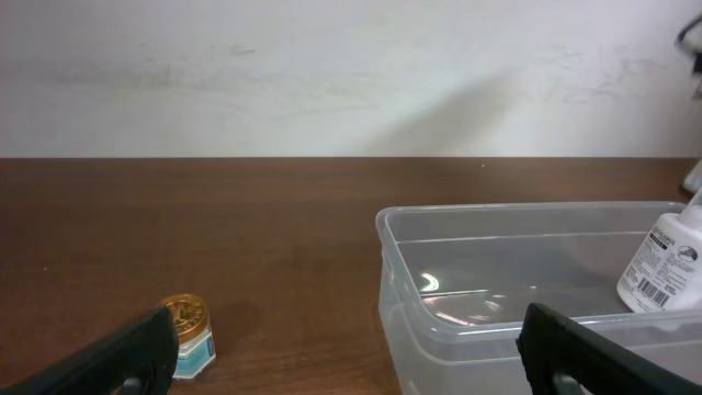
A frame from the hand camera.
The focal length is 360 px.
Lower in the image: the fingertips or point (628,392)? Point (628,392).
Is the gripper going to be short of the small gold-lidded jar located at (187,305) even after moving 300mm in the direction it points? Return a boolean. False
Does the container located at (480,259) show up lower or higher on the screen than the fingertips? Higher.
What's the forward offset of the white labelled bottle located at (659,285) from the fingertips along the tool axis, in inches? 7.2in.
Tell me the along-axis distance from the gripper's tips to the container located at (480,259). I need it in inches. 8.0in.
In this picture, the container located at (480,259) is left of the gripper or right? Right.
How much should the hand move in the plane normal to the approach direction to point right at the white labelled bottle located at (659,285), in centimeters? 28.1cm right, 14.1cm down.
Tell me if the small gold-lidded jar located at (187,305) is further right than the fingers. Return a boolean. False
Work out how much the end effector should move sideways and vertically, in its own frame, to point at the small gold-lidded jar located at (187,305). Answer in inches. 4.6in left, 4.1in down.
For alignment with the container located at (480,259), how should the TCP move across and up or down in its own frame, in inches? 4.7in right, 4.9in down.
